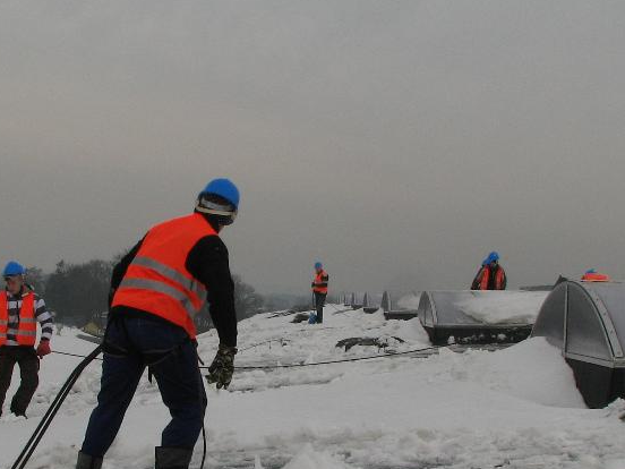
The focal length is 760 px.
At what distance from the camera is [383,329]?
17076mm

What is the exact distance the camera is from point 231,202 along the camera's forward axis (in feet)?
14.1

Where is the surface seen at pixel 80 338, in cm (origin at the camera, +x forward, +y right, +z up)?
(3284, -1020, -457)

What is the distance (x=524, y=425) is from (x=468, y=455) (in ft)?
2.71

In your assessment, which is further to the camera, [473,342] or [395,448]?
[473,342]

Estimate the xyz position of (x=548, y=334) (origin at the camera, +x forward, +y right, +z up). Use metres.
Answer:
(8.24, 2.56, -1.09)

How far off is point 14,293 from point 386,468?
5.23 m

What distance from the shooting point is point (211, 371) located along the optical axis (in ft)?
13.5

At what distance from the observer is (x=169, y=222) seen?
13.5 ft

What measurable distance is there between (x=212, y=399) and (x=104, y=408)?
3.47 metres

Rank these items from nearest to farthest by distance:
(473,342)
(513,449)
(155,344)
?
1. (155,344)
2. (513,449)
3. (473,342)

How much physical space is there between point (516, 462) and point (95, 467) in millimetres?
2637

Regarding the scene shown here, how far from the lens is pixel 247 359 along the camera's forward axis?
1430cm

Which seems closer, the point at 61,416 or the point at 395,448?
the point at 395,448

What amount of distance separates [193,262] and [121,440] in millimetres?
2424

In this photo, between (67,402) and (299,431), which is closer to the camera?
(299,431)

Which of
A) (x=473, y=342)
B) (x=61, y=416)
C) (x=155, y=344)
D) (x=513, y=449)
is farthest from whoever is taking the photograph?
(x=473, y=342)

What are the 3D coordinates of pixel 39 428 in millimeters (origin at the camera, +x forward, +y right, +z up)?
(4425, -1637, -1162)

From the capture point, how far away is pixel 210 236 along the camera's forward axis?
3976 mm

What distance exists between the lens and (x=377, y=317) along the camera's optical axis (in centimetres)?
2195

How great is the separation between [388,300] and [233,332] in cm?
2020

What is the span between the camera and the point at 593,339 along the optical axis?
23.0 ft

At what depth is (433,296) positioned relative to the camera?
47.8ft
